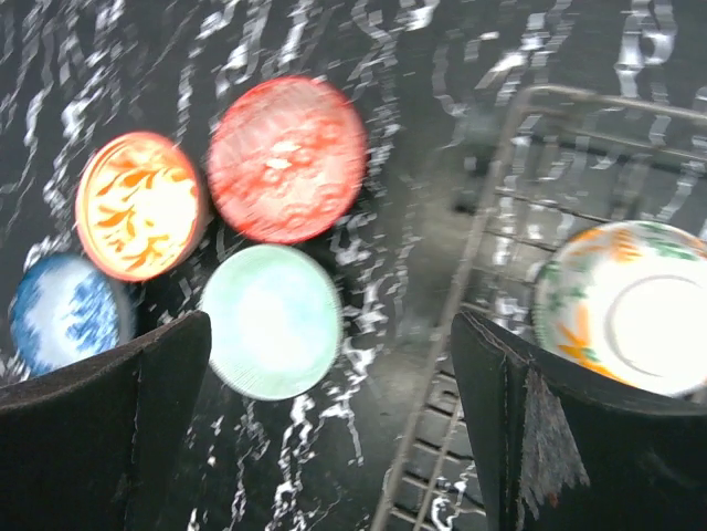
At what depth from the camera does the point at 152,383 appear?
0.338ft

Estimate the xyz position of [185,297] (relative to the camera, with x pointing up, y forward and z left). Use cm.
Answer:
(-2.5, 39.6, 15.5)

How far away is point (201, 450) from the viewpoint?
39.5 centimetres

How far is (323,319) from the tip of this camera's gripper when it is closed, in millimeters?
178

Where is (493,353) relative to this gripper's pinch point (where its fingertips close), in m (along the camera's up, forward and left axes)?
(-0.004, -0.041, -0.043)

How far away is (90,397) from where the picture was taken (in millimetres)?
78

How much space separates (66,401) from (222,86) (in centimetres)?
36.6

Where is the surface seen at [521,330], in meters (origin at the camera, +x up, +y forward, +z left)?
(-0.044, 0.318, -0.123)

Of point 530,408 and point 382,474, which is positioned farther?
point 382,474

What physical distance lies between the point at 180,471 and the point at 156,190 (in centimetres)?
25.9

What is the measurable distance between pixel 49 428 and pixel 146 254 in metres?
0.34

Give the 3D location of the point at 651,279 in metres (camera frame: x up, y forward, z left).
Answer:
(-0.005, 0.239, -0.165)

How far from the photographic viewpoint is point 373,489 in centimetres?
35.2

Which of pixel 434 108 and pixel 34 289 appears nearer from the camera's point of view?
pixel 434 108

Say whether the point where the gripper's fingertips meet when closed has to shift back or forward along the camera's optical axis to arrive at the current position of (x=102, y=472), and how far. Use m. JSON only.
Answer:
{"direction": "back", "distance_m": 0.068}

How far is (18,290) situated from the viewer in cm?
37.8

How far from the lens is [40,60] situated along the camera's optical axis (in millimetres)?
438

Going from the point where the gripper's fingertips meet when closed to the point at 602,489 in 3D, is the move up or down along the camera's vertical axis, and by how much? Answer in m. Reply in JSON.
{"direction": "down", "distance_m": 0.017}

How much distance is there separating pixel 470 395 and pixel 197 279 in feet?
1.05

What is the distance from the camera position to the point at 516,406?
0.312 ft

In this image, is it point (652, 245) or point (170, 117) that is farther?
point (170, 117)

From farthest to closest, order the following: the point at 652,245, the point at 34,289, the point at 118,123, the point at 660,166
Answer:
the point at 118,123 > the point at 34,289 > the point at 660,166 > the point at 652,245

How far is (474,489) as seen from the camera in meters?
0.33

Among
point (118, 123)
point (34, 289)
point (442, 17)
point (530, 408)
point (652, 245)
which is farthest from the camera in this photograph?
point (118, 123)

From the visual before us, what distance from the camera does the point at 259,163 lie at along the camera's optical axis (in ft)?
1.14

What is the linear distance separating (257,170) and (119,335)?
17.5cm

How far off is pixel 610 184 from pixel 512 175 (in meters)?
0.07
